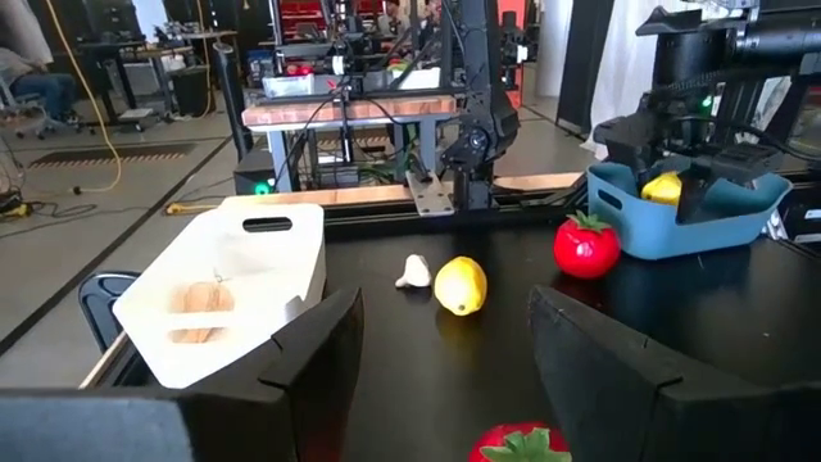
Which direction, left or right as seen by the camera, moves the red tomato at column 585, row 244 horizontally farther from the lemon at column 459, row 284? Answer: Right.
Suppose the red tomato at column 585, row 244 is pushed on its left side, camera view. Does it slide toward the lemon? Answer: No.
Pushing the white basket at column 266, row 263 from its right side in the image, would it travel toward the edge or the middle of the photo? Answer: The edge.
